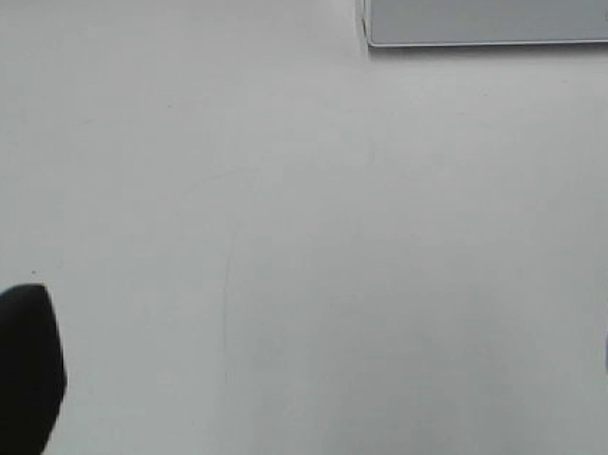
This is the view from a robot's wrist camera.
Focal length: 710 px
| pixel (390, 217) behind pixel (298, 411) (depth) | 2.8 inches |
| pixel (190, 346) camera depth | 15.4 inches |
| more distant of pixel (183, 320) / pixel (51, 59) | pixel (51, 59) |
| sensor-to-pixel (25, 332) distance | 4.4 inches |
| pixel (213, 276) camera range | 16.4 inches |
| real distance pixel (390, 217) to pixel (25, 332) | 13.4 inches |
